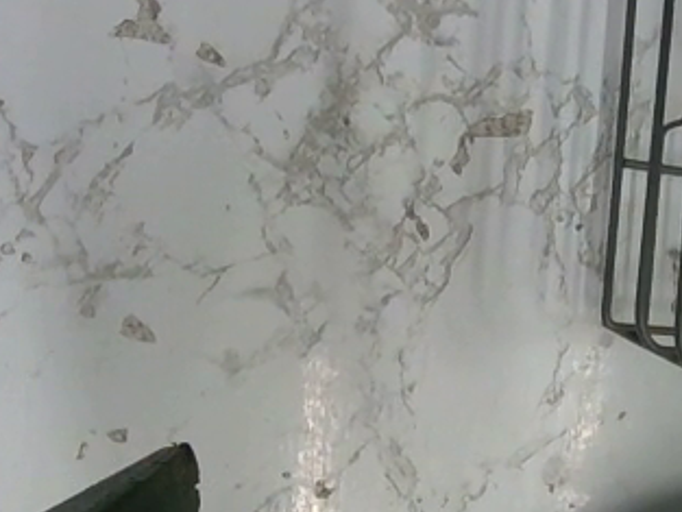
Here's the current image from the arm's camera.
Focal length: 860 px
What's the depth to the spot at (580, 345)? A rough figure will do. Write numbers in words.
Thirty-three centimetres.
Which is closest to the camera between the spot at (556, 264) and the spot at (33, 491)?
The spot at (33, 491).
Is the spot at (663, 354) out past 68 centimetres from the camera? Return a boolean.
False
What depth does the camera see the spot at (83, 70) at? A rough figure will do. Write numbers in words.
Twenty-seven centimetres.
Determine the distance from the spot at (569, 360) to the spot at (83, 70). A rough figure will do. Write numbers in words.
Twenty centimetres.
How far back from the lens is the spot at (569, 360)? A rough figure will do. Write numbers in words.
Thirty-two centimetres.
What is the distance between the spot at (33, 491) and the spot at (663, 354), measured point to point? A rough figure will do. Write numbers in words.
Twenty-three centimetres.
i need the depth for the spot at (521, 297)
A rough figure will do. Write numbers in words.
Thirty-two centimetres.
